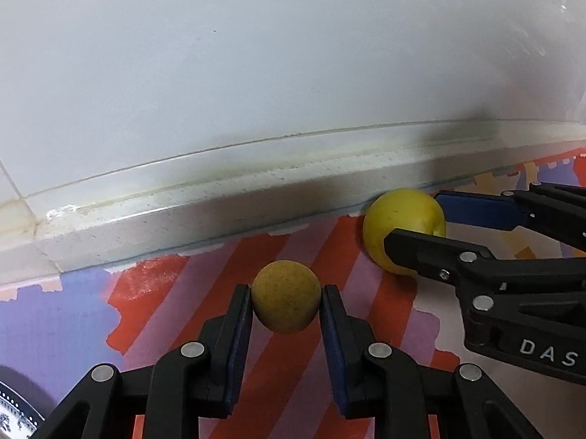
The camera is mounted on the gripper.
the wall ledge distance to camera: 0.155 metres
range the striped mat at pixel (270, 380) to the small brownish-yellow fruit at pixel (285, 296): 0.057 metres
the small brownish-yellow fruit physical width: 0.026 metres
